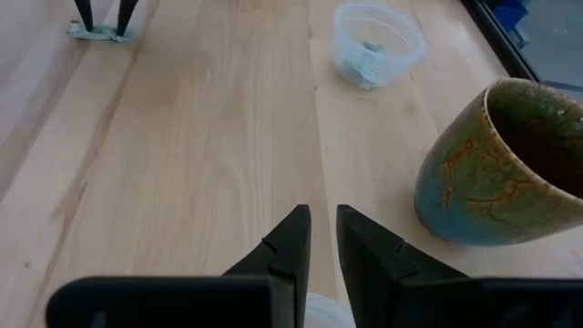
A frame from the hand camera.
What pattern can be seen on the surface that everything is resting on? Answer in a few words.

Streaky lengthwise grain lines

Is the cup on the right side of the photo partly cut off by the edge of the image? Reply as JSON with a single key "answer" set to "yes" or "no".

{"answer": "yes"}

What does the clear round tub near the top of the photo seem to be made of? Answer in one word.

Plastic

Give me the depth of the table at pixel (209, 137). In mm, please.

263

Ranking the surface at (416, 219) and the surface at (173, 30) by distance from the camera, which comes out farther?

surface at (173, 30)

